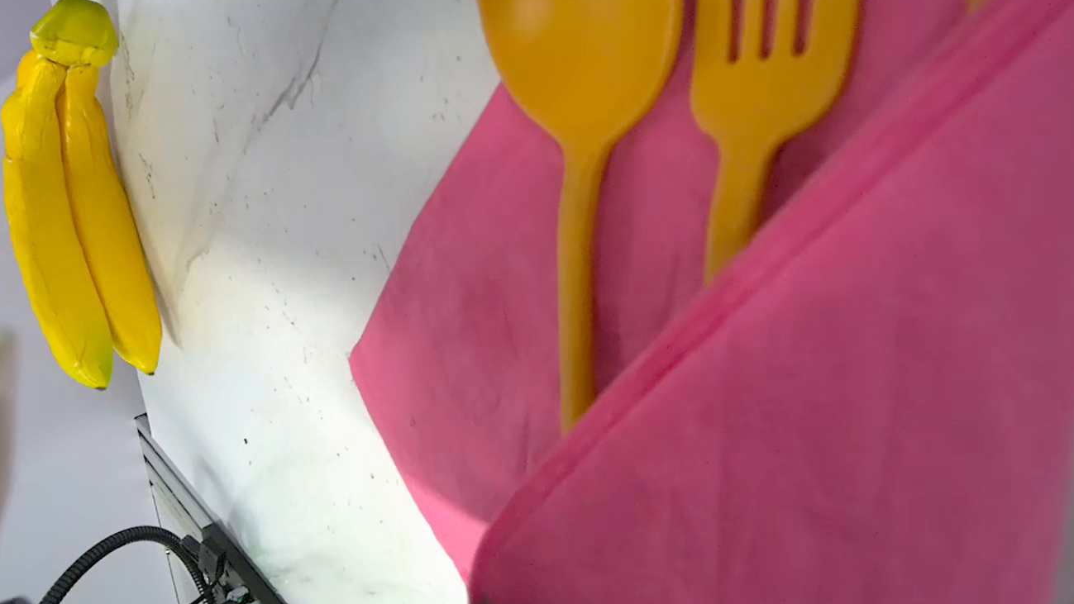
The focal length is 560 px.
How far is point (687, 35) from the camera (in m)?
0.093
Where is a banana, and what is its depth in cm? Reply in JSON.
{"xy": [48, 249], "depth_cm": 35.9}
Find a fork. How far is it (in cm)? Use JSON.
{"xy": [765, 87], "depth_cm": 8.4}
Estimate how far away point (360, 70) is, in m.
0.165
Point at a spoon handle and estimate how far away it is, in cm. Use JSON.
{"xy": [583, 159], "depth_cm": 10.8}
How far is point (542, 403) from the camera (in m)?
0.138
